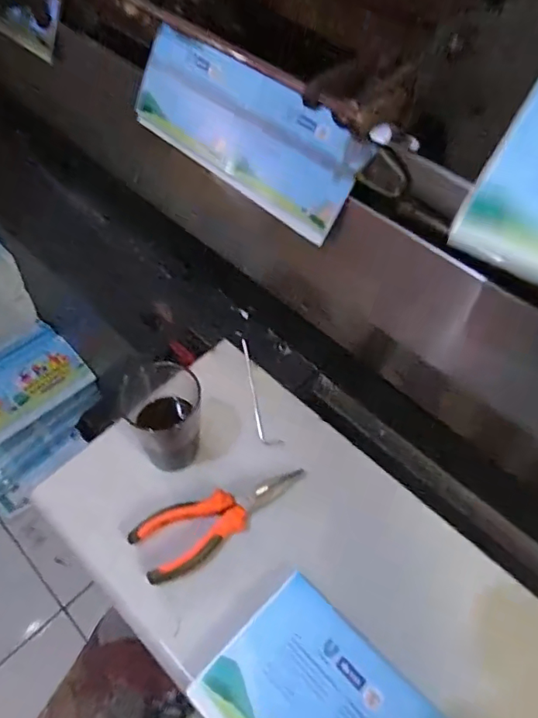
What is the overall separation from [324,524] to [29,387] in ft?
2.708

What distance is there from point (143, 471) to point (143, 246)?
485 mm

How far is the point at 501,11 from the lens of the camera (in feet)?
1.433

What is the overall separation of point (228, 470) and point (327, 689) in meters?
0.194

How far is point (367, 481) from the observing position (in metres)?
0.473

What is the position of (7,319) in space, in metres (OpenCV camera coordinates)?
(-0.552, -0.083, 1.092)

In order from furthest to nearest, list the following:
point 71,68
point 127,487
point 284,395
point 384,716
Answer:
1. point 71,68
2. point 284,395
3. point 127,487
4. point 384,716

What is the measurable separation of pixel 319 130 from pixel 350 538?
0.388m

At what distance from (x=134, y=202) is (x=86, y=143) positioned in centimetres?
11.8

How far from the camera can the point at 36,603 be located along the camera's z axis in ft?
3.238

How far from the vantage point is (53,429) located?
1.134m

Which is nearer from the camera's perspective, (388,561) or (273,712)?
(273,712)

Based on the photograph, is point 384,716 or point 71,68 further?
point 71,68

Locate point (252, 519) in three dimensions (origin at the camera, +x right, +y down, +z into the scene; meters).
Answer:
(-0.014, 0.139, 0.448)

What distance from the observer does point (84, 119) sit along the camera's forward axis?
783mm

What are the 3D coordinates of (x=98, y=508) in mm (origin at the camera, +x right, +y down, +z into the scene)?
(-148, 129, 448)

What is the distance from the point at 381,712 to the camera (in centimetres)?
36.8

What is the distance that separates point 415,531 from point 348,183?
32.5 centimetres

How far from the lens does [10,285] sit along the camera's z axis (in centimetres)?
107.2

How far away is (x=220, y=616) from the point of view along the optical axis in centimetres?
41.8

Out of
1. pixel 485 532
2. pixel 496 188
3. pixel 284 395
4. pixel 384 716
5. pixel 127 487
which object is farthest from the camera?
pixel 485 532

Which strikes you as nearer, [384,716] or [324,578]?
[384,716]

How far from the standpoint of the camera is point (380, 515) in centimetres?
45.8
